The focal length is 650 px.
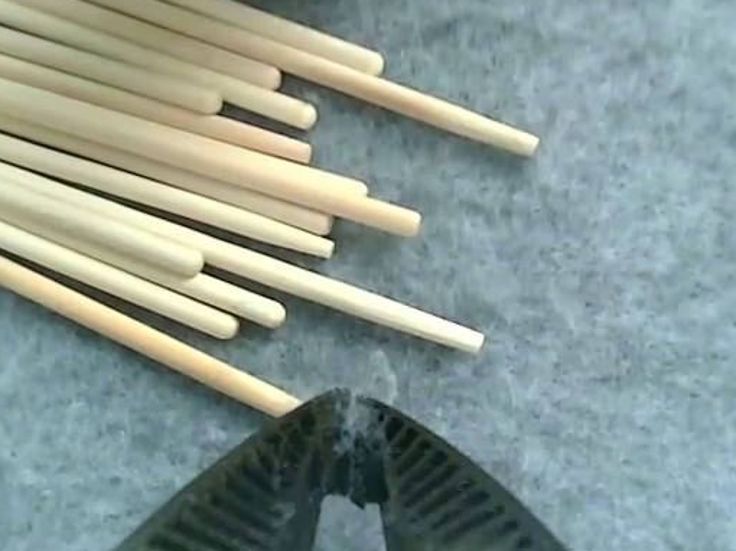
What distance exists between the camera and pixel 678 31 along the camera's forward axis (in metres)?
0.145

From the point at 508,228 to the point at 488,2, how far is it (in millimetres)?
54

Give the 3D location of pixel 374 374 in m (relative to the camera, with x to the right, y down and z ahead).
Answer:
(0.001, 0.021, 0.138)

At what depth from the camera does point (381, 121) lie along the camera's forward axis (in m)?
0.148

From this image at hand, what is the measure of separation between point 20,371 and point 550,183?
0.403 ft

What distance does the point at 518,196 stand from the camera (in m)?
0.142

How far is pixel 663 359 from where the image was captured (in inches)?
5.25

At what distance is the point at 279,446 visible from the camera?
109mm

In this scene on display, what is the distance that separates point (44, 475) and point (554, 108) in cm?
13.6

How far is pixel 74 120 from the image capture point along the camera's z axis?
14.9 cm

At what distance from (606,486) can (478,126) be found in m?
0.080

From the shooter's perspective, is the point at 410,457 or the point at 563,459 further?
the point at 563,459

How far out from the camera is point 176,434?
14.0cm

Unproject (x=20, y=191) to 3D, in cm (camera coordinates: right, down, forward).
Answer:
(-7.6, -1.9, 14.8)

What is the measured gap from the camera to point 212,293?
13.9cm

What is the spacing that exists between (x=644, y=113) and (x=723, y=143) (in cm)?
1.8

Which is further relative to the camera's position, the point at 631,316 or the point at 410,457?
the point at 631,316

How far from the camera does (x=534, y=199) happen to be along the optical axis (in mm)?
141

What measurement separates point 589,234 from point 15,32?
139mm

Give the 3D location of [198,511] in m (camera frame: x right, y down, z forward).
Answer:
(-0.024, 0.033, 0.093)
